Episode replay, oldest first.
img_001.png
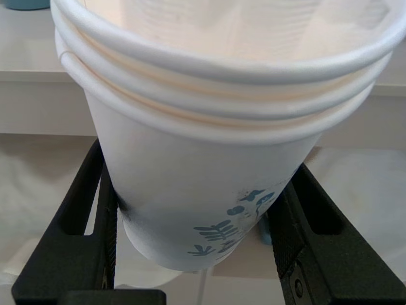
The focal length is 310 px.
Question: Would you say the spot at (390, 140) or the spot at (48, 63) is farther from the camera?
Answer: The spot at (390, 140).

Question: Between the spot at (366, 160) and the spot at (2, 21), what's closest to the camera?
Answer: The spot at (2, 21).

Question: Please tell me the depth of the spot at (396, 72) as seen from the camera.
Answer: 41.3 centimeters.

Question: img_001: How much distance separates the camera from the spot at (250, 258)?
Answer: 75.2 centimeters.

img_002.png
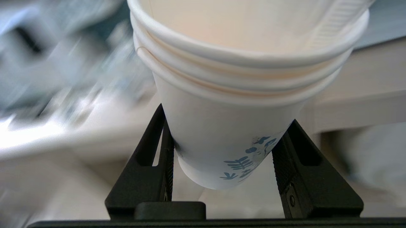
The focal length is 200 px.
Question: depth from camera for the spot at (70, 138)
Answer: 69.0 centimeters.

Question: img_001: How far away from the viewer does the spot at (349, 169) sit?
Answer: 63.1 centimeters.

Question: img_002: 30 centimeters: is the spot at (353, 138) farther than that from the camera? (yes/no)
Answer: Yes.

